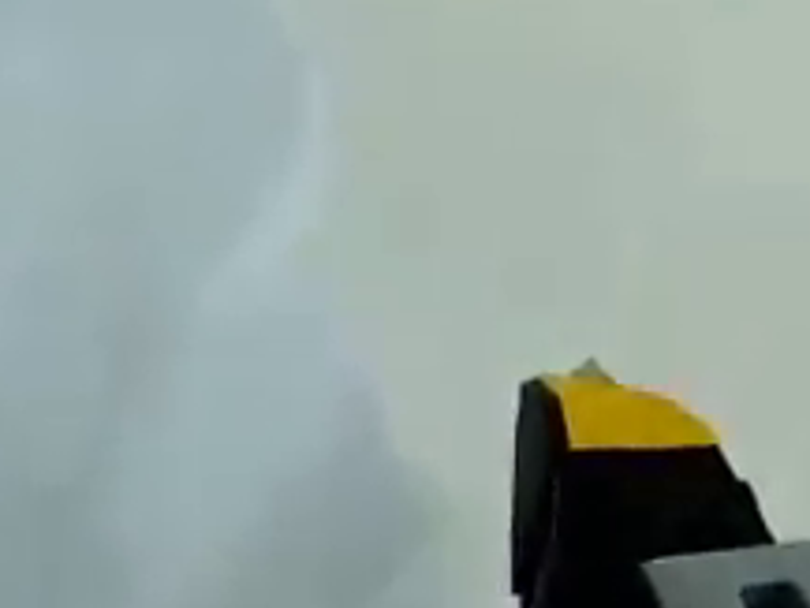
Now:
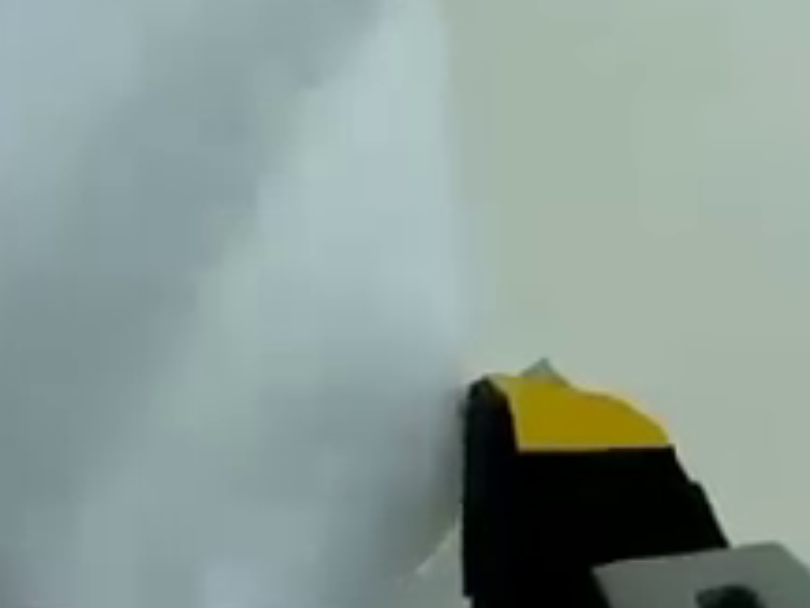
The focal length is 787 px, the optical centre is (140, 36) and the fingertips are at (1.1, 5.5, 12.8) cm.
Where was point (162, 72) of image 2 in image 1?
[101, 185]
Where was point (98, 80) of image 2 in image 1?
[44, 194]
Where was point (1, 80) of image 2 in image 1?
out of view
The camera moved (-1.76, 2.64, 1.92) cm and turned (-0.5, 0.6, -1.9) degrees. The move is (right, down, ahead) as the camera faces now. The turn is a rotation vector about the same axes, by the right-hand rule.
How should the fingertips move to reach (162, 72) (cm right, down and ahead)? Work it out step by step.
Match in image 1: (101, 185)
Lens distortion: small
Without the rotation = (101, 185) rotated by (0.5, -0.6, 1.9) degrees = (88, 176)
Disparity in y = 176 − 72 = 104 px
Pixels from centre = 176 − 36 = 140 px
Depth = (focal length × move down − pixels from centre × move ahead) ÷ disparity = (787 × 2.64 − 140 × 1.92) ÷ 104 = (2077.68 − 268.8) ÷ 104 = 1808.88 ÷ 104 = 17.4 cm
Right of the camera = (x − centre x) × depth ÷ focal length = (162 − 140) × 17.4 ÷ 787 = 0.5 cm
Down from the camera = (y − centre y) × depth ÷ focal length = (72 − 36) × 17.4 ÷ 787 = 0.8 cm
Offset = (right, down, depth) − fingertips = (0.5, 0.8, 17.4) − (1.1, 5.5, 12.8) = (-0.6, -4.7, 4.6) cm
Between the fingers? no
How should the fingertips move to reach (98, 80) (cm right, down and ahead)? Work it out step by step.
Match in image 1: (44, 194)
Lens distortion: small
Without the rotation = (44, 194) rotated by (0.5, -0.6, 1.9) degrees = (31, 184)
Disparity in y = 184 − 80 = 104 px
Pixels from centre = 184 − 36 = 148 px
Depth = (focal length × move down − pixels from centre × move ahead) ÷ disparity = (787 × 2.64 − 148 × 1.92) ÷ 104 = (2077.68 − 284.16) ÷ 104 = 1793.52 ÷ 104 = 17.2 cm
Right of the camera = (x − centre x) × depth ÷ focal length = (98 − 140) × 17.2 ÷ 787 = -0.9 cm
Down from the camera = (y − centre y) × depth ÷ focal length = (80 − 36) × 17.2 ÷ 787 = 1.0 cm
Offset = (right, down, depth) − fingertips = (-0.9, 1.0, 17.2) − (1.1, 5.5, 12.8) = (-2.0, -4.5, 4.4) cm
Between the fingers? no
